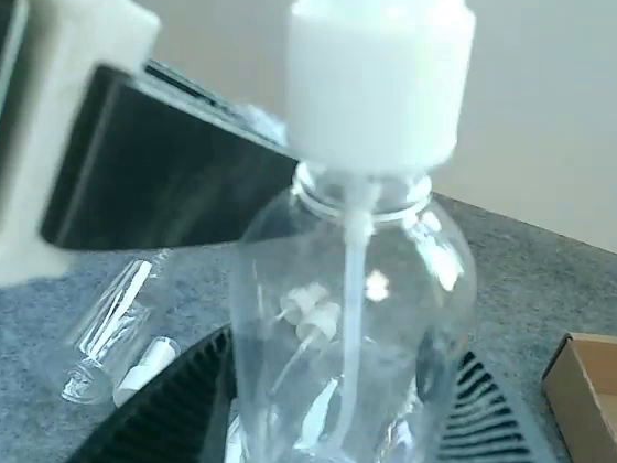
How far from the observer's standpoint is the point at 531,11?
385 mm

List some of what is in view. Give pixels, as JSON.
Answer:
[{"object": "clear plastic bottle", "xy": [347, 292]}]

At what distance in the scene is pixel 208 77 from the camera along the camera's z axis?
1.963 ft

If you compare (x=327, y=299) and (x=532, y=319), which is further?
(x=532, y=319)

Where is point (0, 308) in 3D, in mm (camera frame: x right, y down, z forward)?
(-193, 48, 310)

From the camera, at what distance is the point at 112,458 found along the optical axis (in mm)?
78

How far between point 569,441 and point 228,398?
23.3 centimetres

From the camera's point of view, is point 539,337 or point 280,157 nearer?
point 280,157

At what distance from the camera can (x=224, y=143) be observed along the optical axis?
97 millimetres

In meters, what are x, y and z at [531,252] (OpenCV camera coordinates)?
(0.188, 0.018, 0.422)

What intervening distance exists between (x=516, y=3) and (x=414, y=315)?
1.254 feet

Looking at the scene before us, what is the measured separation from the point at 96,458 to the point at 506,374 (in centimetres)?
28.1

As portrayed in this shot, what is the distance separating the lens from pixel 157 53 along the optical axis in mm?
630

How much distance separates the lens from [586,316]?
1.177 feet

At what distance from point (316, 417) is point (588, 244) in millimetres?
418

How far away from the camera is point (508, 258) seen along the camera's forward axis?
0.411 m

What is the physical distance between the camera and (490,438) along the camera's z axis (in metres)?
0.084

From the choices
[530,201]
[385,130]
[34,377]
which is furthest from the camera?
[530,201]
